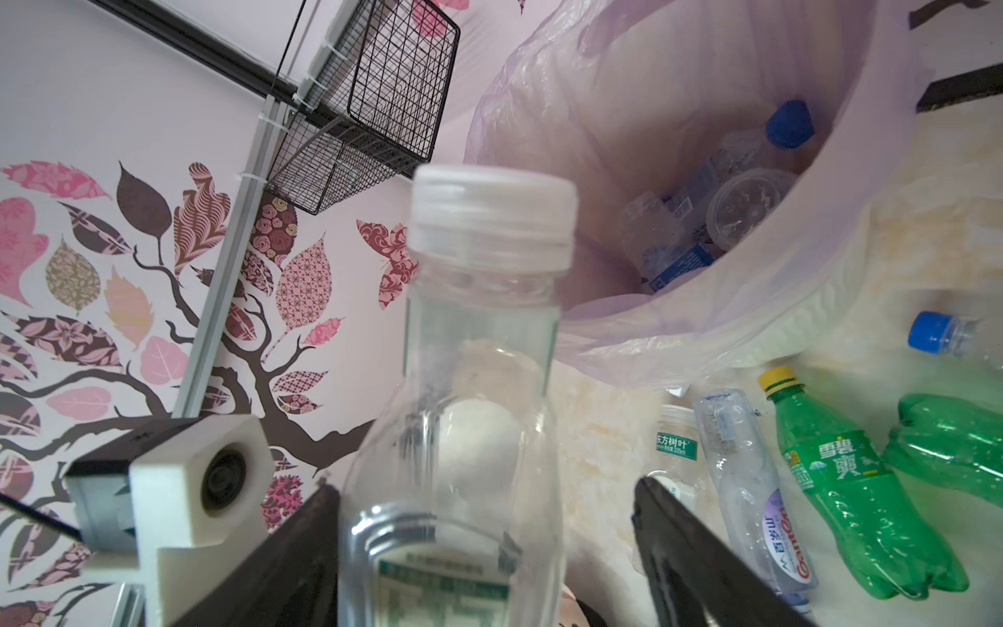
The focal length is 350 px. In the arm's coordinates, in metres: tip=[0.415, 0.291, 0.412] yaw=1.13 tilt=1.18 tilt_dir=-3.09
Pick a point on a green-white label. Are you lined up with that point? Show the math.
Green-white label: pixel (827, 460)
Where the gripper would land if it went straight down: (797, 493)
Offset right in the image ≈ 0.036 m
Offset up in the image ≈ 0.022 m
Image right, in the arm's axes = (cos(yaw), sin(yaw)) = (cos(1.13), sin(1.13)) = (0.427, 0.904)
Image up, in the arm's axes = (-sin(yaw), cos(yaw)) = (-0.904, 0.427)
Move = offset right × image right + offset up × image up = 0.036 × (0.427, 0.904) + 0.022 × (-0.904, 0.427) = (-0.005, 0.042) m
New position = tip + move = (0.415, 0.291) + (-0.005, 0.042) = (0.410, 0.333) m
Distance to move = √((-0.005)² + 0.042²) = 0.042 m
Lined up (within 0.02 m)? 0.042 ≥ 0.02, so no
